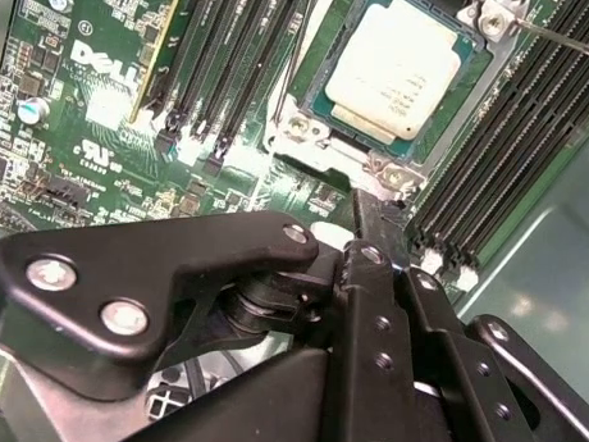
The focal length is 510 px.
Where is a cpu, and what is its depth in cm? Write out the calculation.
Pixel: (395, 68)
Opposite edges: (362, 119), (429, 16)
Size in the image = sqrt((429 - 362)^2 + (119 - 16)^2) = 123 px
Real size: about 4.5 cm
Distance from the camera = focal length * real size / size in the image = 510 * 4.5 / 123 = 18.7 cm
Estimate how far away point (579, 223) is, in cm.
20.6
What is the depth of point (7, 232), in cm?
23.2
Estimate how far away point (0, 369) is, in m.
0.067
